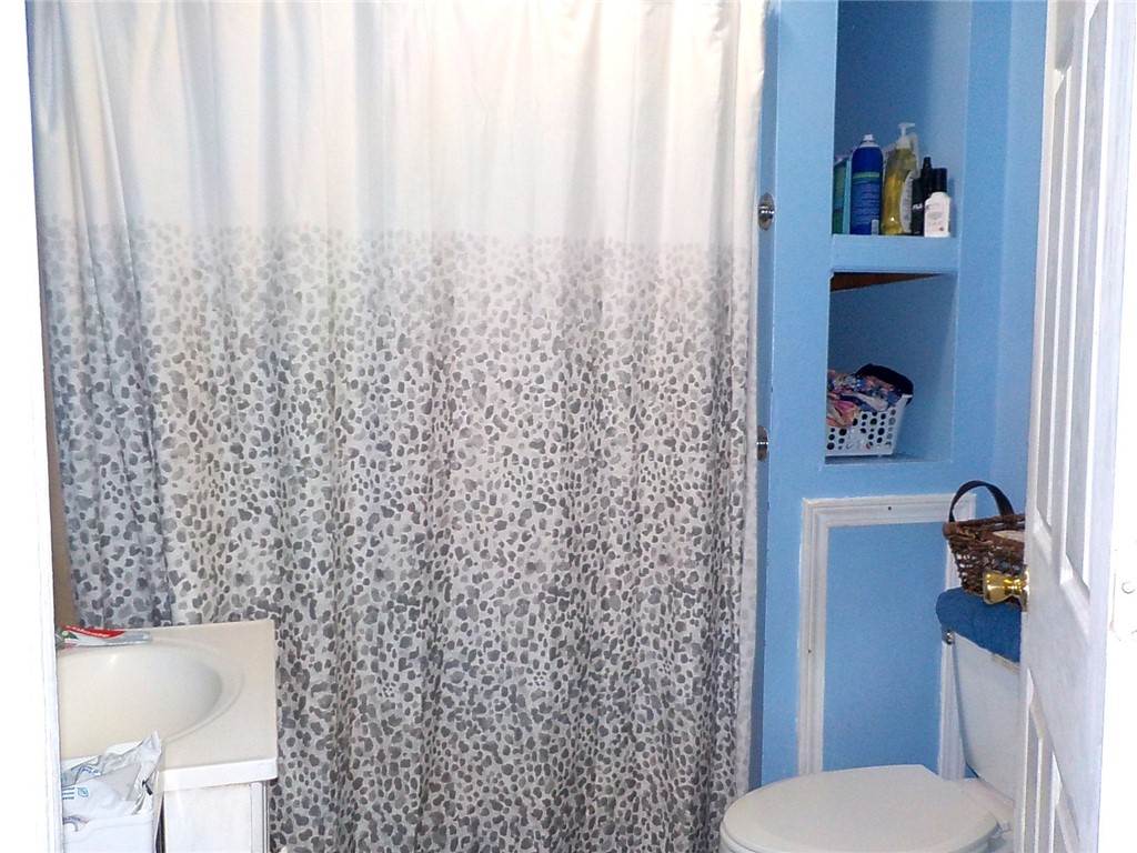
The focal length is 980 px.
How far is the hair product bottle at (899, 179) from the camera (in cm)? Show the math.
Endpoints: (905, 122), (895, 236)
True size ≈ 24.2 cm
Size in the image = sqrt((905 - 895)^2 + (236 - 122)^2) = 114 px
Distance = focal length * true size / size in the image = 980 * 24.2 / 114 = 208.0 cm
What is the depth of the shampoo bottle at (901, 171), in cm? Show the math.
Endpoints: (905, 122), (894, 235)
True size ≈ 24.1 cm
Size in the image = sqrt((905 - 894)^2 + (235 - 122)^2) = 114 px
Distance = focal length * true size / size in the image = 980 * 24.1 / 114 = 207.2 cm
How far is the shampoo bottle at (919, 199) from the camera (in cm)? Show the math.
Endpoints: (924, 156), (918, 235)
True size ≈ 17.0 cm
Size in the image = sqrt((924 - 918)^2 + (235 - 156)^2) = 79 px
Distance = focal length * true size / size in the image = 980 * 17.0 / 79 = 210.9 cm
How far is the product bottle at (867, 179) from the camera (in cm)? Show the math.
Endpoints: (868, 134), (865, 235)
True size ≈ 21.1 cm
Size in the image = sqrt((868 - 865)^2 + (235 - 134)^2) = 101 px
Distance = focal length * true size / size in the image = 980 * 21.1 / 101 = 204.7 cm
